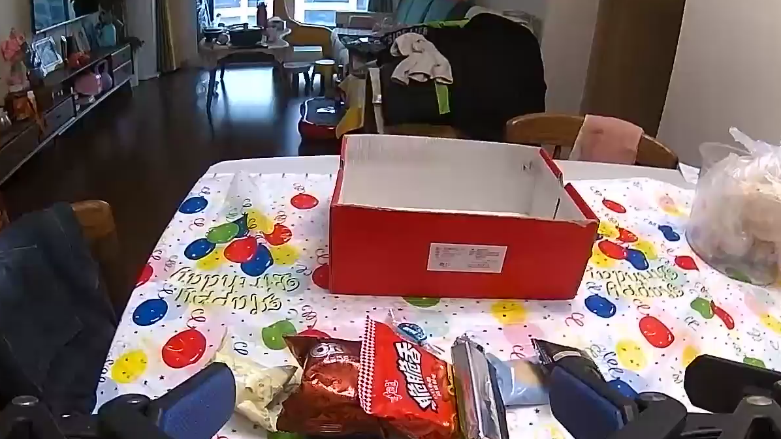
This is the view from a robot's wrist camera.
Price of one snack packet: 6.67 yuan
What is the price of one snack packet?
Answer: One snack packet costs 6.67 yuan.
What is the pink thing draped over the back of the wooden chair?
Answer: It is a piece of pink cloth, possibly a towel.
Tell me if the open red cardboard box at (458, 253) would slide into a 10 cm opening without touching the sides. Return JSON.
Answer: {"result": false}
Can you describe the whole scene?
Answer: A table in a home is covered with a festive patterned cloth, with an open box on it and a row of packets in front, near the gripper. Chairs stand around the table, and a living area with a dark floor, a low cabinet and more furniture is visible behind it.
